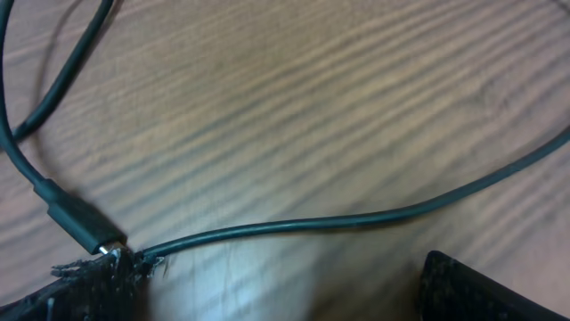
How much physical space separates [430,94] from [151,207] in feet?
0.408

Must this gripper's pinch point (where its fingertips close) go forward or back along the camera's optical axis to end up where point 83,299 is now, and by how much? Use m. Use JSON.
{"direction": "back", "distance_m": 0.025}

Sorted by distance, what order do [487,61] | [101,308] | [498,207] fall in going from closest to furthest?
1. [101,308]
2. [498,207]
3. [487,61]

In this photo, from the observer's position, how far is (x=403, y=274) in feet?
0.315

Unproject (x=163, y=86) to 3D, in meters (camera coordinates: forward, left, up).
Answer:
(0.129, 0.053, 0.032)

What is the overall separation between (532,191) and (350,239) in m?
0.072

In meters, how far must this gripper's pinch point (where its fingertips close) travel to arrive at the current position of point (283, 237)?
0.010

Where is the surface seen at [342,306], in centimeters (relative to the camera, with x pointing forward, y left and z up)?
(9.2, -1.9, -4.7)

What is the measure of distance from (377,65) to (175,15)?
0.105 meters

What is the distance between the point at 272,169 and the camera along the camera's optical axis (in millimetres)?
112

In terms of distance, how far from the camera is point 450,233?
101 millimetres

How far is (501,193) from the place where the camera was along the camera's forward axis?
0.352ft

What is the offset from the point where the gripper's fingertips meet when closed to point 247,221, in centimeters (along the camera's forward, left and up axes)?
(0.8, 1.2, 1.3)

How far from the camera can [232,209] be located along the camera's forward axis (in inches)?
4.14

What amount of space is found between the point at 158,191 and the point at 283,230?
0.049 meters

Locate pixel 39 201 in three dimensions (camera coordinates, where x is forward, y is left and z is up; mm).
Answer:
(107, 91, -16)

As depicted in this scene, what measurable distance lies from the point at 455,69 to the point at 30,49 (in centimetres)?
20.3

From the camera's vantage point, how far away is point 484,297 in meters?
0.067

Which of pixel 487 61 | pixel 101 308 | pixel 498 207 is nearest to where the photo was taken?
pixel 101 308

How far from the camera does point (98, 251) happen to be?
0.321 feet

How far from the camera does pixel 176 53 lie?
0.452ft

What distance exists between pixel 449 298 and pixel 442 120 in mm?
72

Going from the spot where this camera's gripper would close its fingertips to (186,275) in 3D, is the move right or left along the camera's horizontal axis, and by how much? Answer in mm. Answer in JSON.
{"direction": "left", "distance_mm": 32}

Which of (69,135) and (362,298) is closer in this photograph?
(362,298)

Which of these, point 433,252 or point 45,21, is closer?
point 433,252

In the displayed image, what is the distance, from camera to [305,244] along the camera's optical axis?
10.0cm
